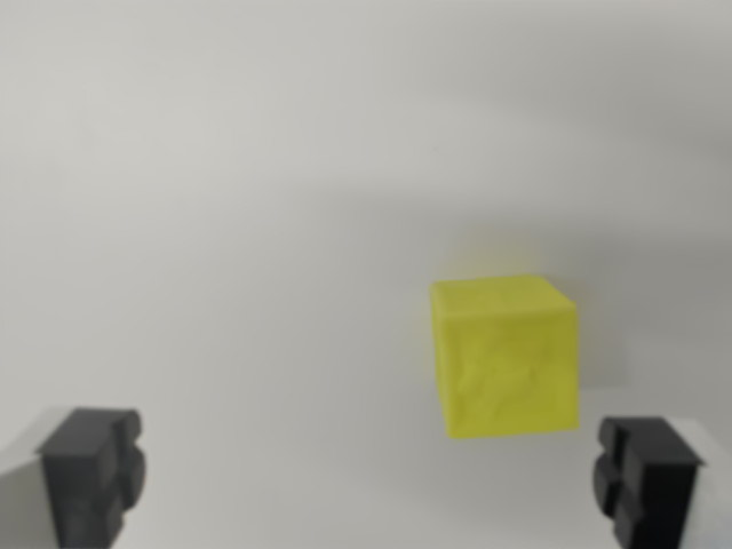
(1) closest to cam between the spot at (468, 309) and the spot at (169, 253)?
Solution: the spot at (468, 309)
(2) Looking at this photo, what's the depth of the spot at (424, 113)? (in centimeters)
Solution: approx. 26.0 cm
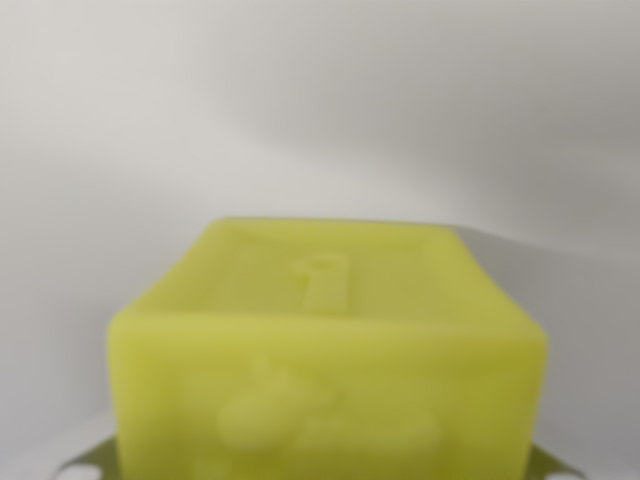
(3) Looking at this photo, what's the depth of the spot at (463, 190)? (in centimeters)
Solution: approx. 11.0 cm
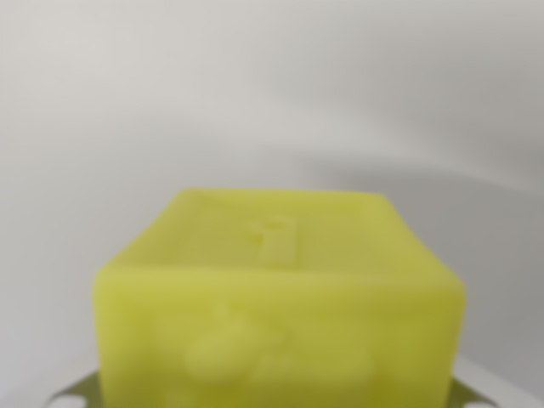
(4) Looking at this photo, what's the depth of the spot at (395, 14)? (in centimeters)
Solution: approx. 16.3 cm
